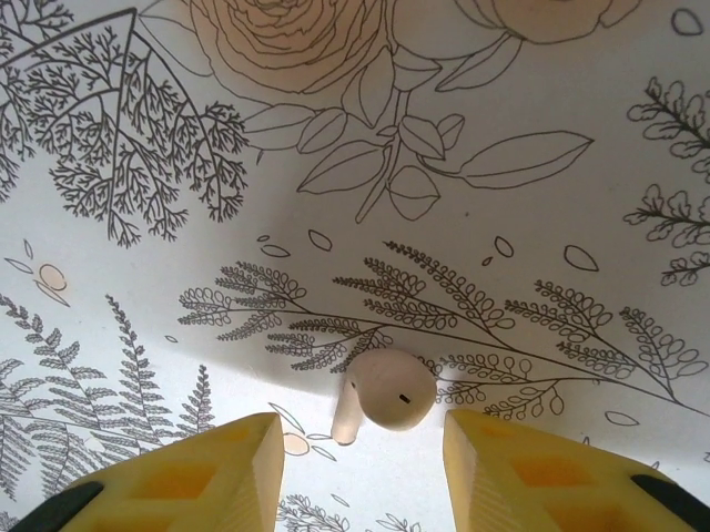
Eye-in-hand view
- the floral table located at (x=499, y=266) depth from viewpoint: 3 inches
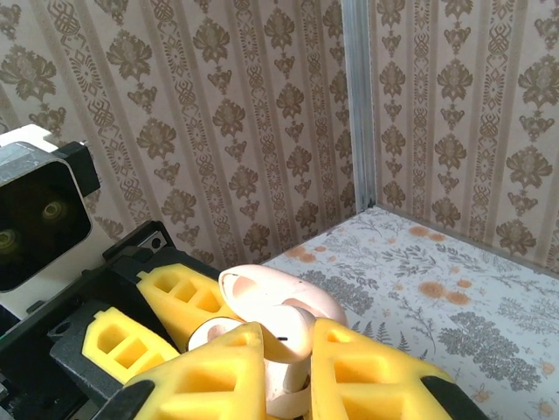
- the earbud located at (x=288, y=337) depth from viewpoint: 3 inches
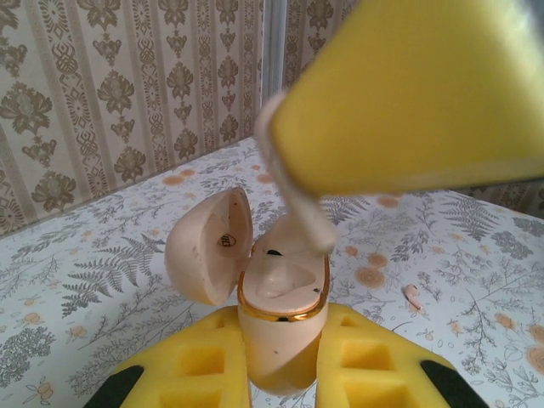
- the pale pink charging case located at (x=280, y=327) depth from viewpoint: 3 inches
